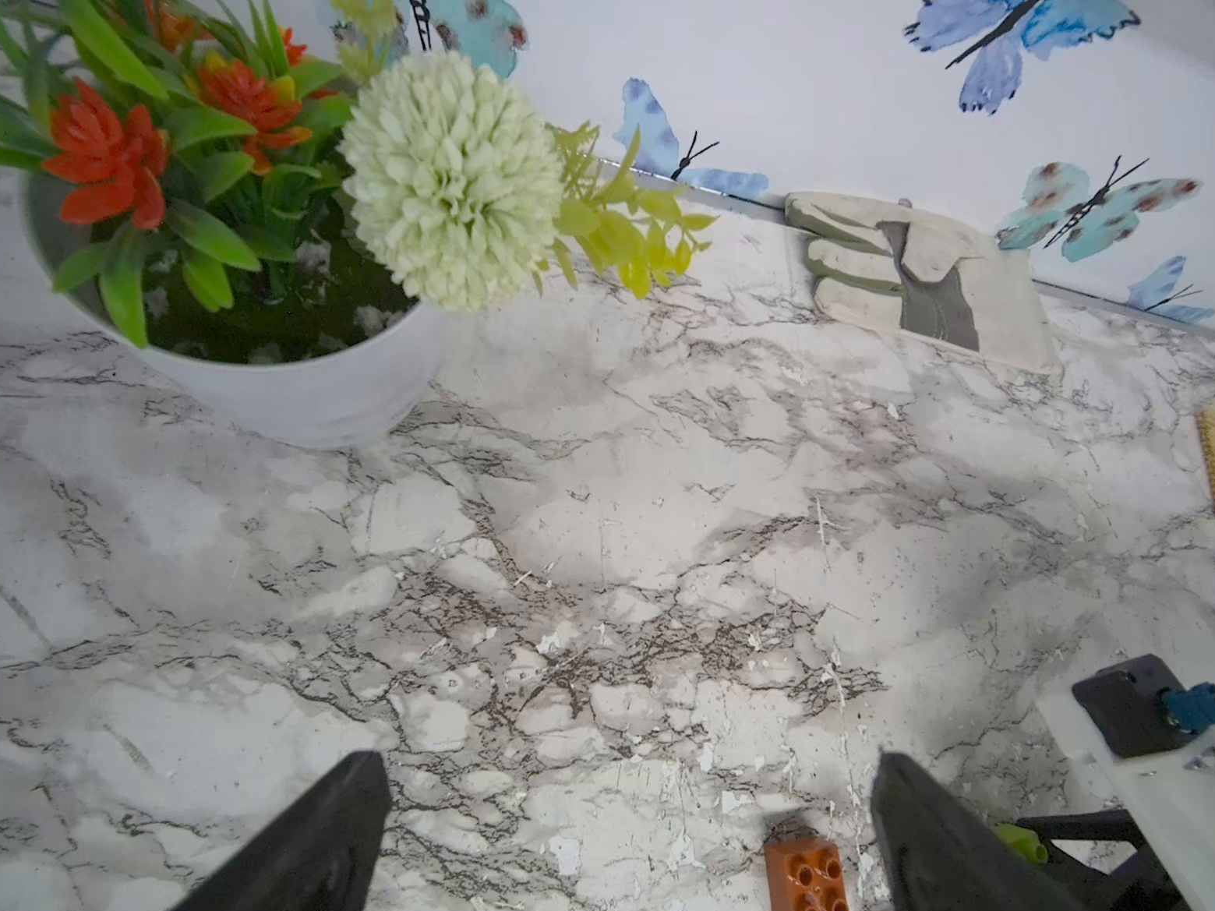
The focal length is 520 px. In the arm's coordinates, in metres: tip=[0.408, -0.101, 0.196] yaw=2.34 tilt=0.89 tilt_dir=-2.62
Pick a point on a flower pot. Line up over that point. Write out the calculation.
Flower pot: pixel (330, 400)
Going straight down, the gripper lands at: (510, 729)
Error right in the picture ≈ -0.084 m
Error up in the picture ≈ 0.108 m
Picture right, in the arm's axes = (cos(yaw), sin(yaw)) = (cos(2.34), sin(2.34)) = (-0.696, 0.718)
Picture up, in the arm's axes = (-sin(yaw), cos(yaw)) = (-0.718, -0.696)
Move = error right × picture right + error up × picture up = -0.084 × (-0.696, 0.718) + 0.108 × (-0.718, -0.696) = (-0.019, -0.135) m
Target = tip + move = (0.408, -0.101) + (-0.019, -0.135) = (0.389, -0.236) m
Distance to move = √((-0.019)² + (-0.135)²) = 0.136 m
Lined up before the move (within 0.02 m)? 0.136 ≥ 0.02, so no
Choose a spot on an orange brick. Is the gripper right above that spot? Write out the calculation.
Orange brick: pixel (803, 865)
Going straight down, the gripper lands at: (510, 729)
Error right in the picture ≈ 0.143 m
Error up in the picture ≈ -0.058 m
Picture right, in the arm's axes = (cos(yaw), sin(yaw)) = (cos(2.34), sin(2.34)) = (-0.696, 0.718)
Picture up, in the arm's axes = (-sin(yaw), cos(yaw)) = (-0.718, -0.696)
Move = error right × picture right + error up × picture up = 0.143 × (-0.696, 0.718) + (-0.058) × (-0.718, -0.696) = (-0.058, 0.143) m
Target = tip + move = (0.408, -0.101) + (-0.058, 0.143) = (0.350, 0.042) m
Distance to move = √((-0.058)² + 0.143²) = 0.154 m
Lined up (within 0.02 m)? 0.154 ≥ 0.02, so no
